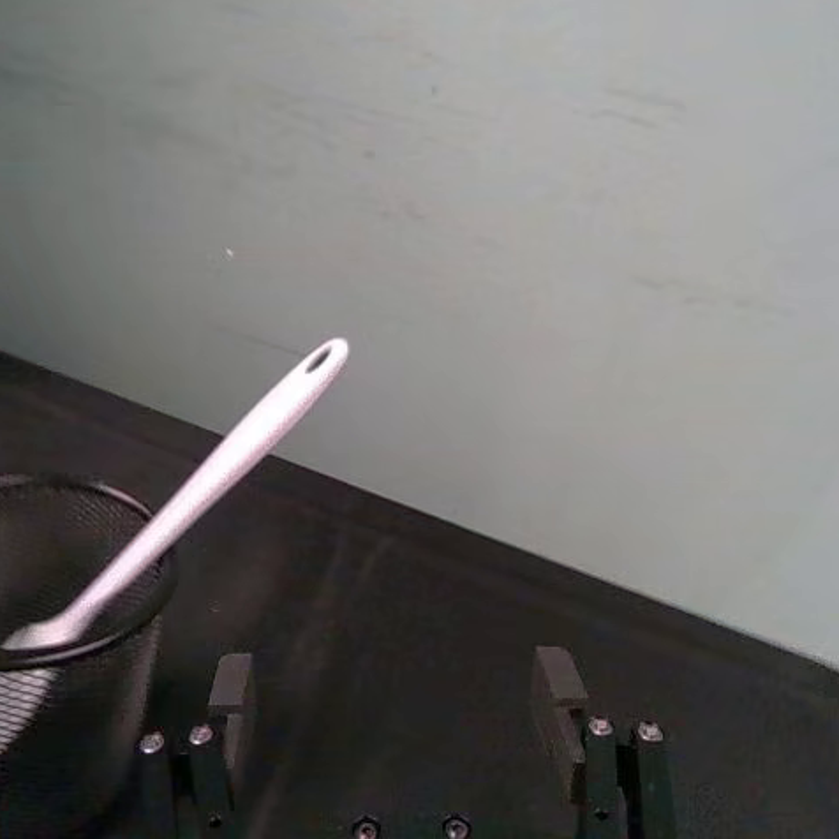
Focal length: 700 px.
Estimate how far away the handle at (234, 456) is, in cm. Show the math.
Physical size ~ 12.6 cm
Endpoints: (74, 628), (344, 340)
Size in the image = sqrt((344 - 74)**2 + (628 - 340)**2) = 395 px
Distance from the camera = focal length * physical size / size in the image = 700 * 12.6 / 395 = 22.3 cm
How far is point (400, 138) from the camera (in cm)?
68.1
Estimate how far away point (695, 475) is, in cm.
72.4
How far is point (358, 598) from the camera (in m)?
0.374
